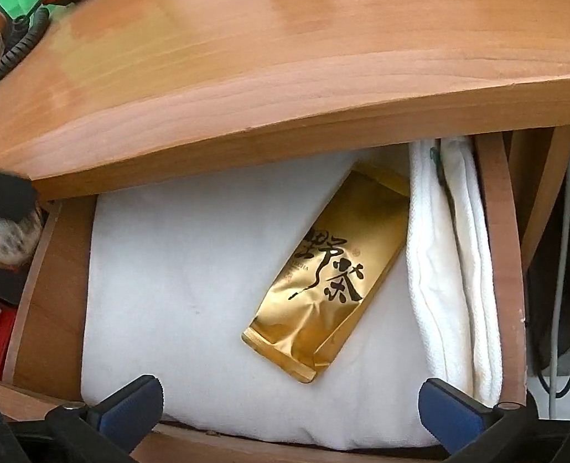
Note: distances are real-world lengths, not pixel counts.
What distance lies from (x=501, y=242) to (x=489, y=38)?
3.55 inches

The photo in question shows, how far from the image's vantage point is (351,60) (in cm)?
13.4

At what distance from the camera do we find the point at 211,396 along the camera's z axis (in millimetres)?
242

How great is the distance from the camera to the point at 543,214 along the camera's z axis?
23.6cm

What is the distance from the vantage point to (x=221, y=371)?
9.70 inches

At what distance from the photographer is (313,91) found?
0.446 ft

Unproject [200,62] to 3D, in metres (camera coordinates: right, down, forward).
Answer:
(-0.036, -0.072, 0.164)

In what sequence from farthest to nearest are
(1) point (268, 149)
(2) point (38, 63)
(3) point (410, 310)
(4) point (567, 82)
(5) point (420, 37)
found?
(2) point (38, 63)
(3) point (410, 310)
(1) point (268, 149)
(5) point (420, 37)
(4) point (567, 82)

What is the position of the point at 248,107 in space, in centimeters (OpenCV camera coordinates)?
(-1.3, -4.4, 14.4)

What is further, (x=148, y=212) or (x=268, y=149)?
(x=148, y=212)

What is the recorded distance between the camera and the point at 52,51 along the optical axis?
26.2 centimetres

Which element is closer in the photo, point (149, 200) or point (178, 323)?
point (178, 323)

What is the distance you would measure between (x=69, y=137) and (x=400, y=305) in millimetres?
197

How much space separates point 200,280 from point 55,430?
8.03 inches

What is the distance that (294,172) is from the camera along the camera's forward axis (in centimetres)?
27.9

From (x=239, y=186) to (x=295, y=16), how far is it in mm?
146

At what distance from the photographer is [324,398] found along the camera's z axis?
8.64 inches

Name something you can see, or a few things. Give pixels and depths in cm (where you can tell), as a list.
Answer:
- drawer (288, 458)
- ball (0, 238)
- gold tea pouch (333, 275): 24.1 cm
- folded white towel (448, 271): 17.4 cm
